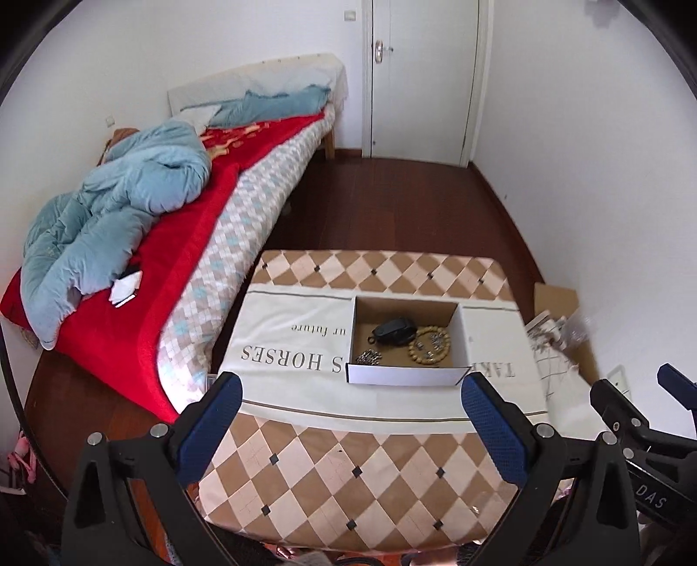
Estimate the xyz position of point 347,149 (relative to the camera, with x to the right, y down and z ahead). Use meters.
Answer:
(-0.027, -1.255, 2.054)

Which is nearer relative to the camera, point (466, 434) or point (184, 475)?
point (184, 475)

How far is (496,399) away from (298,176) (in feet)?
3.549

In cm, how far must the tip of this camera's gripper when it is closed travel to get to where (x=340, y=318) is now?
35.5

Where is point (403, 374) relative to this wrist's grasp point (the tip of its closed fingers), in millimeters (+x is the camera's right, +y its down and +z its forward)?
(75, 76, 232)

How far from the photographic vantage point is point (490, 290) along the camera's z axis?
52.7 cm

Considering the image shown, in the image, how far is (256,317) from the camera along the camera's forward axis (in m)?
0.489

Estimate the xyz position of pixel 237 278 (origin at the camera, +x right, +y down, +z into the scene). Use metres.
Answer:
(-0.268, -0.041, 0.595)

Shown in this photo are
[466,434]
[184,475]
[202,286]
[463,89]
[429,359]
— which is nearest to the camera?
[184,475]

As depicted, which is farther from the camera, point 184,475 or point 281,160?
point 281,160

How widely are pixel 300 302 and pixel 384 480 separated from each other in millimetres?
348

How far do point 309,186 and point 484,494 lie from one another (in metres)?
1.863

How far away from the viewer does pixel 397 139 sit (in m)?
1.937

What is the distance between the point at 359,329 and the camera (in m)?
0.469

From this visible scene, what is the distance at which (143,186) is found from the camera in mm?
566

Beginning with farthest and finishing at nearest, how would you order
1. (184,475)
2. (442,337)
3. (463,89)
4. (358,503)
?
(463,89) > (442,337) > (358,503) > (184,475)

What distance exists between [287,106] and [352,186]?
2.443 ft

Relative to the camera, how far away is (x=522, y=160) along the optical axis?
117.2 cm

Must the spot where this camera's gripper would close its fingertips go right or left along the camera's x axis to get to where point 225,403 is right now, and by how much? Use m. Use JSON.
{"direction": "left", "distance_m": 0.049}

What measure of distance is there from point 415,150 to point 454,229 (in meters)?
1.040

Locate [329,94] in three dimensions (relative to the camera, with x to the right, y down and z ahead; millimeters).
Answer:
(-151, -1472, 1549)

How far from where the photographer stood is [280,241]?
1.351 meters

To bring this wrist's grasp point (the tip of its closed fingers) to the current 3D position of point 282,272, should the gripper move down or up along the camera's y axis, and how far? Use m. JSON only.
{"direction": "up", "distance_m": 0.084}

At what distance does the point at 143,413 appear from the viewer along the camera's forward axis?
72.6 cm

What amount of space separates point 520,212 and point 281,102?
5.616ft

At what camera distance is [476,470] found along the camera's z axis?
303 millimetres

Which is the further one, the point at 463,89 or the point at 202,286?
the point at 463,89
